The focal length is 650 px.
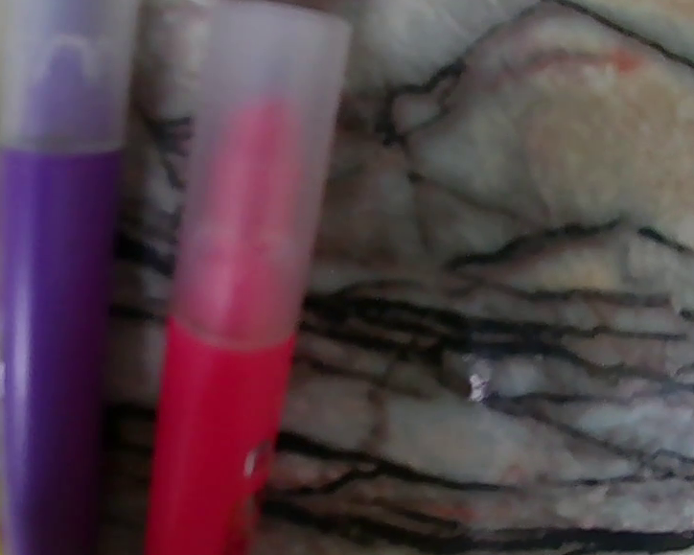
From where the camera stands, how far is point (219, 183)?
2.43 inches

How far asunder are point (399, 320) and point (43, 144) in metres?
0.048

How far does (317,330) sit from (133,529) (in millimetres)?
45

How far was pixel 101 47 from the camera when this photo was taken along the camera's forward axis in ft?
0.209

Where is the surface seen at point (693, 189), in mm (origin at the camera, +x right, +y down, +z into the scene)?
(50, -11, 80)

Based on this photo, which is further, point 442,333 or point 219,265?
point 442,333

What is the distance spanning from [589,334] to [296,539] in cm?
5.3

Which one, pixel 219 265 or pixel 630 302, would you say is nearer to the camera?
pixel 219 265

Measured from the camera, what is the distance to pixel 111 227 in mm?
73

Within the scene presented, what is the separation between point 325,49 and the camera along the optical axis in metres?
0.061

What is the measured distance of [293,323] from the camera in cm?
7.0

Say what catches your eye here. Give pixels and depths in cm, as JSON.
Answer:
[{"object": "purple pen", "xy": [52, 310], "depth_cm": 6.9}, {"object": "table", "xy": [579, 118], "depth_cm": 7.6}, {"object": "pink pen", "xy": [215, 425], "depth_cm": 6.9}]

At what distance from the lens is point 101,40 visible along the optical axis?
2.50 inches

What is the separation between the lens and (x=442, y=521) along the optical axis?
95 millimetres

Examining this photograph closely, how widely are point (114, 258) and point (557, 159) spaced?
0.058 meters

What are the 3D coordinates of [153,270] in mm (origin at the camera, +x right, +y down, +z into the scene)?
(-24, -1, 79)

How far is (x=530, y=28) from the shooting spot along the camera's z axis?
0.073 metres
